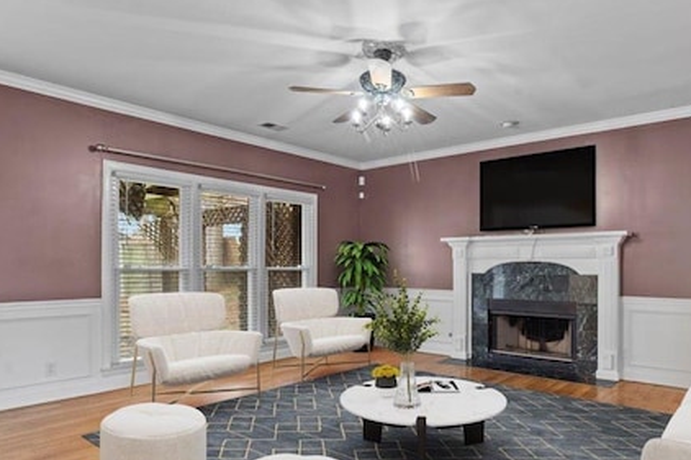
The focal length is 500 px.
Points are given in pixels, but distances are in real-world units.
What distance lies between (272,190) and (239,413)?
3.08m

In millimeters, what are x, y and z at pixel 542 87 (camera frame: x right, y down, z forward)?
(1699, -1213, 4238)

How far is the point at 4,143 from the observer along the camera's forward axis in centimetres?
440

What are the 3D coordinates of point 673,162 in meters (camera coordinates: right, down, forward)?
(3.25, -0.66, 4.74)

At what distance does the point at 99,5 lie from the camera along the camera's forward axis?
10.5 feet

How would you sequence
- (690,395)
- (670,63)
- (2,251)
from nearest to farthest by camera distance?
(690,395)
(670,63)
(2,251)

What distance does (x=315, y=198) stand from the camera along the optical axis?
683cm

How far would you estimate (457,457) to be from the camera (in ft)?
9.74

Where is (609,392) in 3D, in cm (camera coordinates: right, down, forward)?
(247, 151, 439)

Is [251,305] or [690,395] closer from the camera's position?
[690,395]

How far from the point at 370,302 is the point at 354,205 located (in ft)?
4.97

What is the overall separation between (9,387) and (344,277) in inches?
147

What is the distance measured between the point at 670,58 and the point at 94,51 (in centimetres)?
420

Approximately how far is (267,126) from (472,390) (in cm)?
372

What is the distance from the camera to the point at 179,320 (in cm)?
450

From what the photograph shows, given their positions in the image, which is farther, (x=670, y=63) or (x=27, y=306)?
(x=27, y=306)

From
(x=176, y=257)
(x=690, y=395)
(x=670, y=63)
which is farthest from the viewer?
(x=176, y=257)

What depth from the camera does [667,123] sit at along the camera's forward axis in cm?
480

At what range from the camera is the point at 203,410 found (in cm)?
408

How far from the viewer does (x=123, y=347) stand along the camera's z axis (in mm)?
4982

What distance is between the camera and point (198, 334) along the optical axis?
4.56 m

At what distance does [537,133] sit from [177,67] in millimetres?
3827

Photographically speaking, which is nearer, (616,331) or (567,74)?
(567,74)
